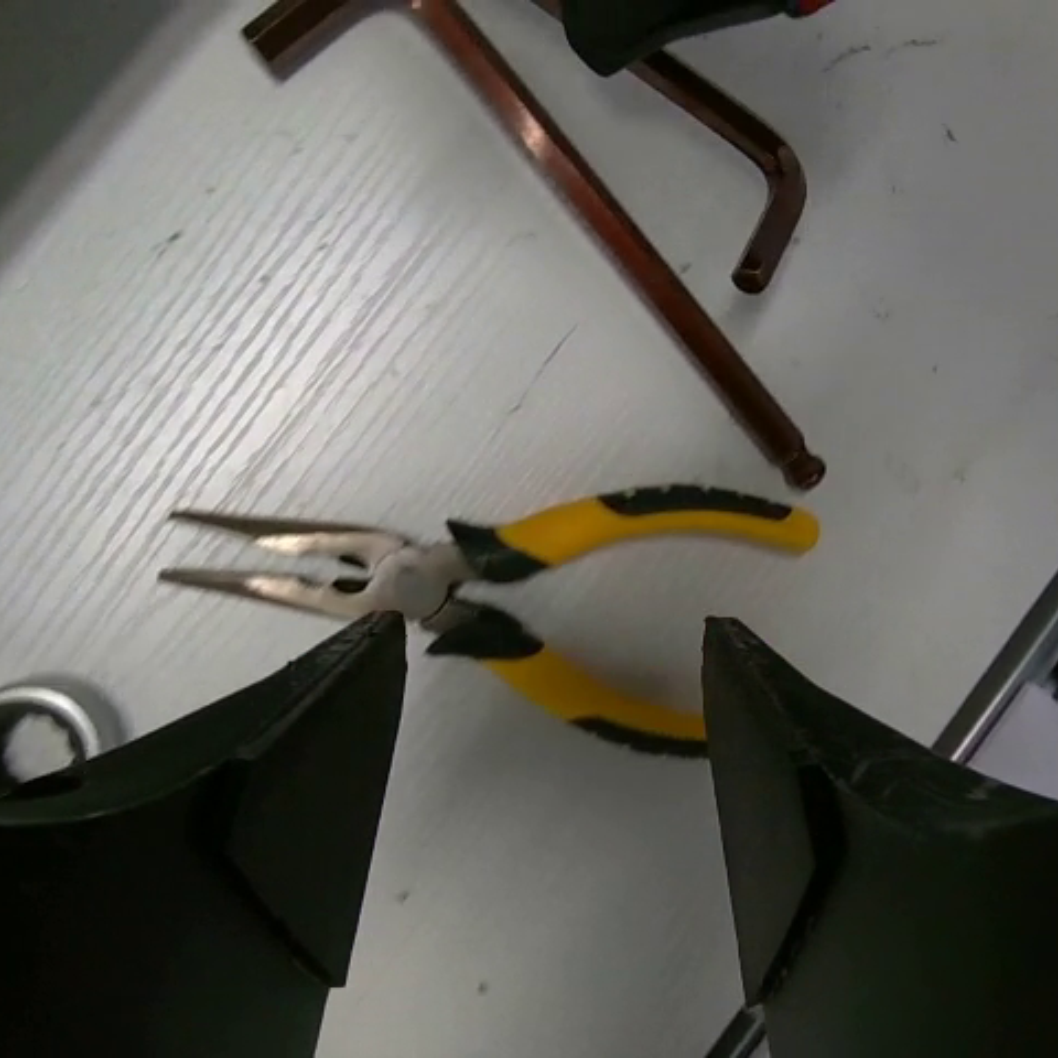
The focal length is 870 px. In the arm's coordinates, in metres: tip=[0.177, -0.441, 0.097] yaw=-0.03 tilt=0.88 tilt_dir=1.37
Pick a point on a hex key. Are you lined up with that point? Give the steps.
Hex key: at (481, 65)
Spot straight below the gripper: (503, 596)
Offset right in the image ≈ -0.007 m
Offset up in the image ≈ 0.133 m
Image right, in the arm's axes = (cos(yaw), sin(yaw)) = (cos(-0.03), sin(-0.03)) = (1.000, -0.030)
Image up, in the arm's axes = (-sin(yaw), cos(yaw)) = (0.030, 1.000)
Move = offset right * image right + offset up * image up = -0.007 * (1.000, -0.030) + 0.133 * (0.030, 1.000) = (-0.003, 0.133) m
New position = tip + move = (0.177, -0.441) + (-0.003, 0.133) = (0.174, -0.308) m
Distance to move = sqrt((-0.003)^2 + 0.133^2) = 0.133 m
Lined up (within 0.02 m)? 0.133 >= 0.02, so no
